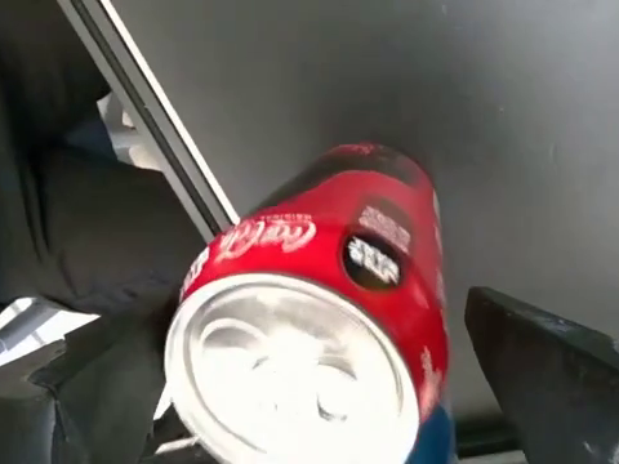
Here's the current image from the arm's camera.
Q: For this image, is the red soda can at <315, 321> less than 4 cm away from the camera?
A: no
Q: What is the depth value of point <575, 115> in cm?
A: about 16.5 cm
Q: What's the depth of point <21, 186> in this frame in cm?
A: about 32.9 cm
